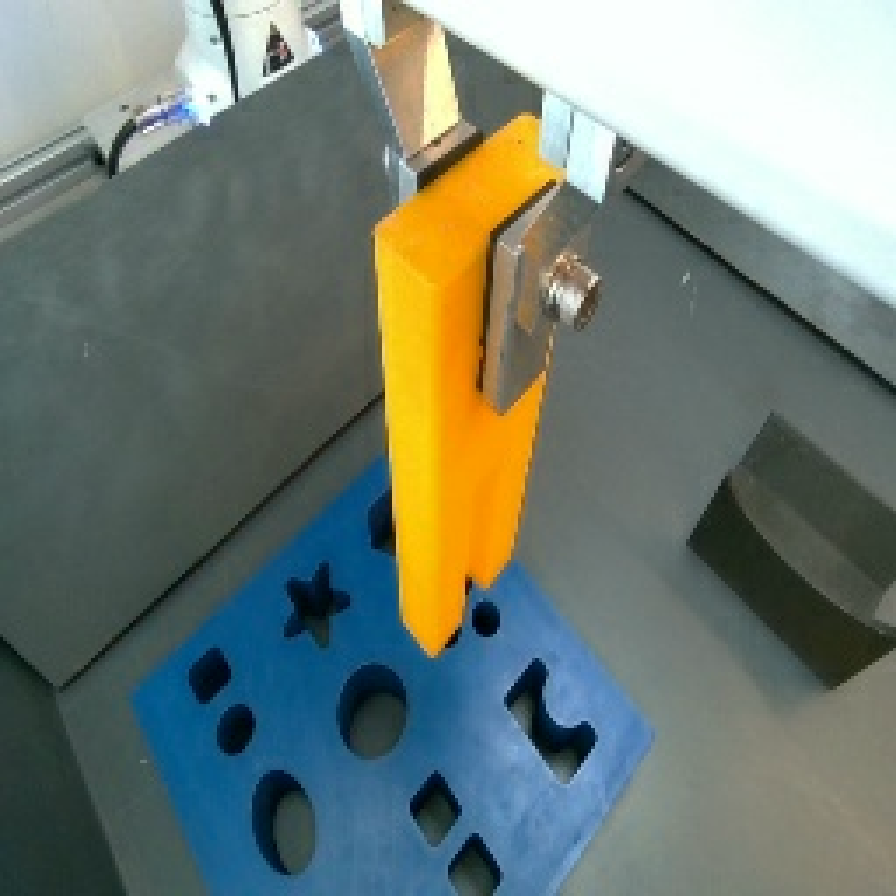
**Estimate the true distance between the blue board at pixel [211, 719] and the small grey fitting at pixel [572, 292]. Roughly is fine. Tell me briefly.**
Somewhere around 0.31m.

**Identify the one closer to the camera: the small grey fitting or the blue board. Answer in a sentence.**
The closer one is the small grey fitting.

